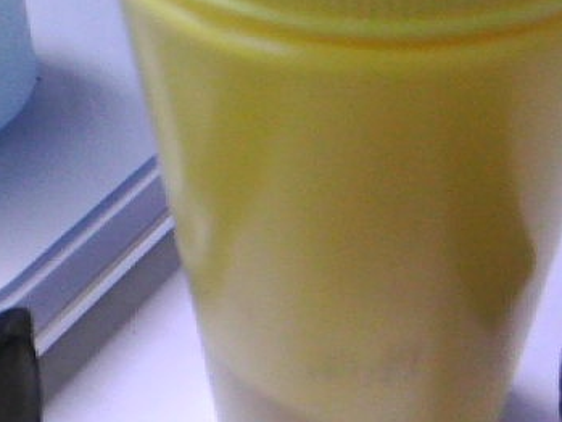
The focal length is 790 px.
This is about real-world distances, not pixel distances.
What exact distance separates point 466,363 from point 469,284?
0.79 inches

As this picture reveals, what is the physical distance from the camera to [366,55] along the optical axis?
71mm

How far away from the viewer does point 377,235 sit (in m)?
0.087

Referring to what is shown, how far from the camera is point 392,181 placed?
0.081 m

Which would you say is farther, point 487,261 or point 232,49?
point 487,261

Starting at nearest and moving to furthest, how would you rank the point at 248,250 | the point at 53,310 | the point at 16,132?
the point at 248,250
the point at 53,310
the point at 16,132

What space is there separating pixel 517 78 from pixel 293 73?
0.074ft

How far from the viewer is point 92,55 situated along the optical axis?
0.770ft

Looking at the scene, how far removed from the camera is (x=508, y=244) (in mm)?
97

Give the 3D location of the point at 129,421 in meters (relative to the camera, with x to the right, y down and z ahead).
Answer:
(-0.037, 0.051, 0.201)

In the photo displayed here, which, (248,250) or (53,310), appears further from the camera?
(53,310)

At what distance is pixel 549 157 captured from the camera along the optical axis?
9.0 centimetres

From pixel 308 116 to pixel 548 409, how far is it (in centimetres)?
15.0

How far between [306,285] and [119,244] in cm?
11.7

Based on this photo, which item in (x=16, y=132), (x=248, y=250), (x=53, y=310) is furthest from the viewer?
(x=16, y=132)

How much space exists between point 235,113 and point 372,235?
0.068 ft

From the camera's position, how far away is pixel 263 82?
2.92 inches

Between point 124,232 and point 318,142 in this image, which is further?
point 124,232

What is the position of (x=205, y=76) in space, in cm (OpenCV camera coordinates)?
(-0.8, -1.3, 7.8)

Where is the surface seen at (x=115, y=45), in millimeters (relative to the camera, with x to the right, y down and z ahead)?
(-50, -50, 238)

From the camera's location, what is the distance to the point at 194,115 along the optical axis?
85 millimetres

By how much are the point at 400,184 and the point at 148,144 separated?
0.139 meters

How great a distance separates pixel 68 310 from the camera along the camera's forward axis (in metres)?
0.198
